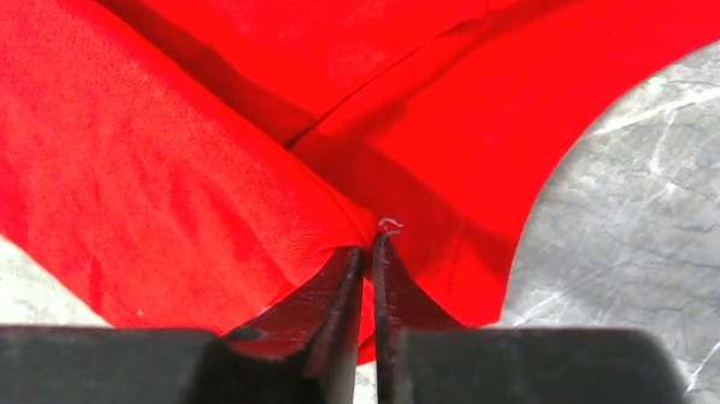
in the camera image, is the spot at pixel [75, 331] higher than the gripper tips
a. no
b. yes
a.
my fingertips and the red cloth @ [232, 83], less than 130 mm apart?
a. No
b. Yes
b.
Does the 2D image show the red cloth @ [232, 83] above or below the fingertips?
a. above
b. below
a.
